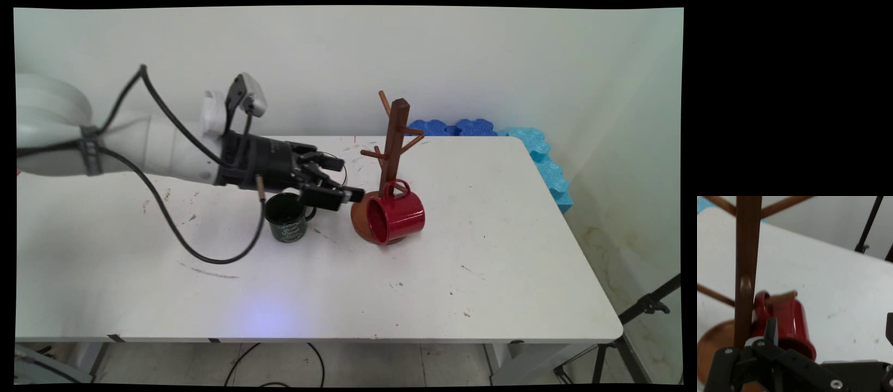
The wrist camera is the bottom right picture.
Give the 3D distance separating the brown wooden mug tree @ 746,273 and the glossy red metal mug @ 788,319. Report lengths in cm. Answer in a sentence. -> The distance separating the brown wooden mug tree @ 746,273 and the glossy red metal mug @ 788,319 is roughly 9.6cm.
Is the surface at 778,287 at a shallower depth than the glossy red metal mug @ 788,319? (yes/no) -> no
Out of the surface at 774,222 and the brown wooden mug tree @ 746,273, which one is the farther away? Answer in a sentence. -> Of the surface at 774,222 and the brown wooden mug tree @ 746,273, the camera is farther from the surface at 774,222.
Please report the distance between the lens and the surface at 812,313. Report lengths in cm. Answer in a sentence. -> Seen from the camera, the surface at 812,313 lies at a depth of 51.5cm.
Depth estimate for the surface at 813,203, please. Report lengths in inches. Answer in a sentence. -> The distance between the lens and the surface at 813,203 is 40.1in.
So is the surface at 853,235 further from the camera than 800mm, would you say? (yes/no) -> yes
